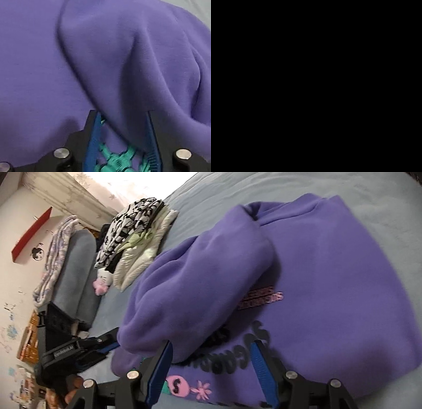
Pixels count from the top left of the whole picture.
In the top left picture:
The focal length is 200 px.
Checking: how far is pixel column 166, row 153 from my camera right now, in centimeters? Leave out the unit.

8.3

How far away does pixel column 117, row 136 sit from the point where this was shot, in centimeters? Leave out the unit.

19.2

Camera-to-pixel column 42, row 77 range, in centimeters? Leave out the unit.

17.6

Would you say pixel column 48, row 71 sits under 13 cm away from the camera?

No

How far does pixel column 5, row 15 lie from the point of view of this shot, in centimeters? Leave out the unit.

16.9

So how far away from us is pixel column 61, row 124 in this picture, in centimeters? Leave out the unit.

17.2

Pixel column 42, row 77 from pixel column 5, row 15, distance, in centimeters? Leave out the unit.

7.4

What distance is pixel column 81, row 63 from the camera at, in centimeters? Leave out the unit.

18.5

